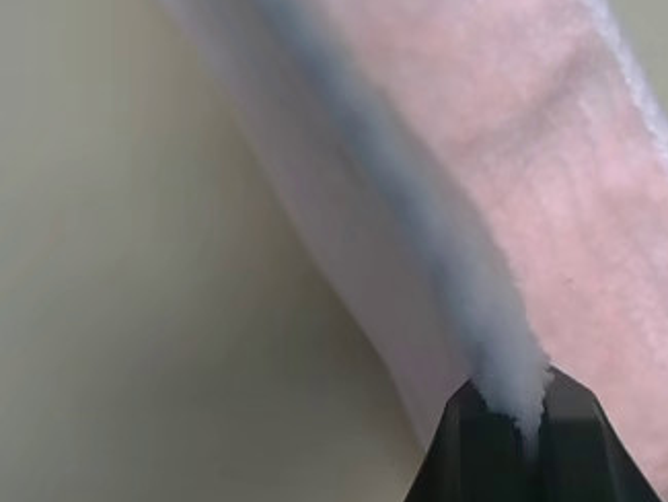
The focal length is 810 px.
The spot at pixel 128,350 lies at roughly 247 millimetres from the camera.
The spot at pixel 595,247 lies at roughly 249 millimetres from the camera.
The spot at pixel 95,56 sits 285 millimetres from the camera.
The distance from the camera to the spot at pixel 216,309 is 253 millimetres.
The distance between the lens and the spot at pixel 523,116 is 265 millimetres.
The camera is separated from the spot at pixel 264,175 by 271 millimetres.
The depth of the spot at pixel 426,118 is 259 millimetres.
